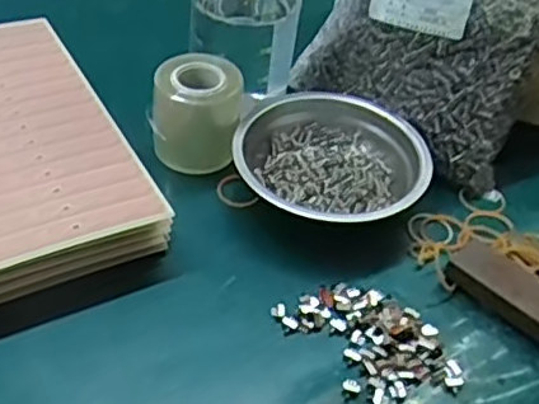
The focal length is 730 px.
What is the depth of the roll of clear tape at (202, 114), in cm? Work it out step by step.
Endpoints: (196, 52), (196, 175)
Actual size ≈ 8.7 cm
Apparent size = 175 - 52 = 123 px
Depth = focal length * actual size / apparent size = 730 * 8.7 / 123 = 51.6 cm
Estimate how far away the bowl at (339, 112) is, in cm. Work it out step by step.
Endpoints: (232, 157), (431, 157)
Actual size ≈ 13.7 cm
Apparent size = 431 - 232 = 199 px
Depth = focal length * actual size / apparent size = 730 * 13.7 / 199 = 50.3 cm
